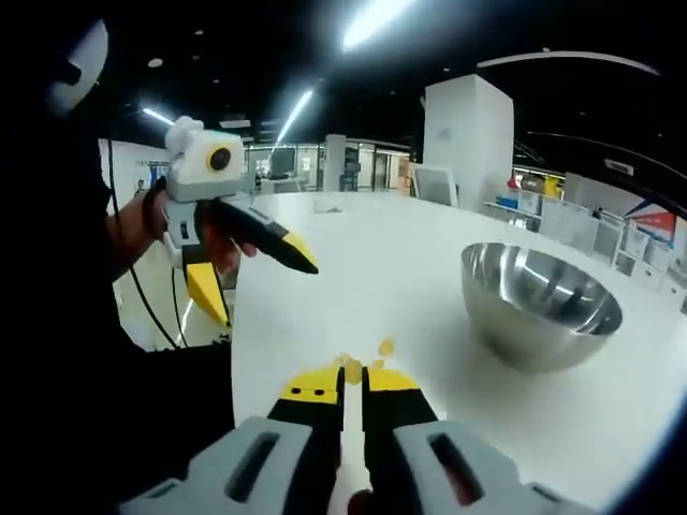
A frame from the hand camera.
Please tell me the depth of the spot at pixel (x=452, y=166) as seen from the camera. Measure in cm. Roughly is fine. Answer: roughly 279 centimeters
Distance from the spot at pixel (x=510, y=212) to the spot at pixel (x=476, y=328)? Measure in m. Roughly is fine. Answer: roughly 2.75 meters
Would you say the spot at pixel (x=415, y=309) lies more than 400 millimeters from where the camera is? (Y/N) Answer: N
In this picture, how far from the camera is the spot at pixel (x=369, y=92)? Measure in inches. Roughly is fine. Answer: roughly 141 inches
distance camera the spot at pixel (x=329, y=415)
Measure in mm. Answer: roughly 61 millimeters
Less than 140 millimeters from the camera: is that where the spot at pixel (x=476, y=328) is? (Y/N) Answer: N
